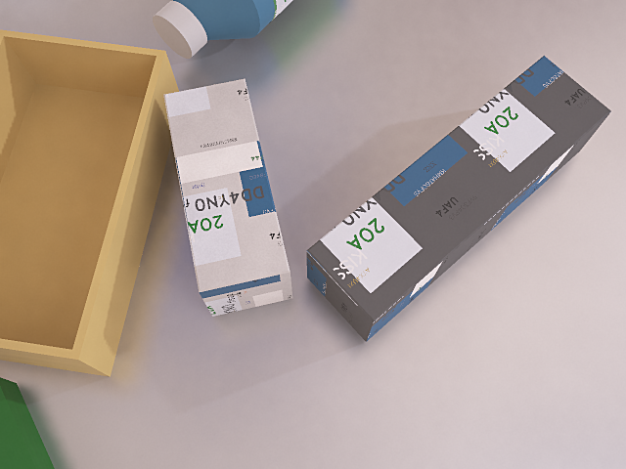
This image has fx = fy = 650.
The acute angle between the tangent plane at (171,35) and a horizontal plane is 90 degrees.
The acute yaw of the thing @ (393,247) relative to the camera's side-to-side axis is 41 degrees.
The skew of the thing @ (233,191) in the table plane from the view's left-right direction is 77 degrees.
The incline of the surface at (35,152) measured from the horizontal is 0 degrees.
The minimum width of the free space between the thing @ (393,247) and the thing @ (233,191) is 10 millimetres.
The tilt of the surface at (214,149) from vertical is 90 degrees.
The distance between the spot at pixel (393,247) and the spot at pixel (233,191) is 83 millimetres.
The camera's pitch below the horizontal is 69 degrees.
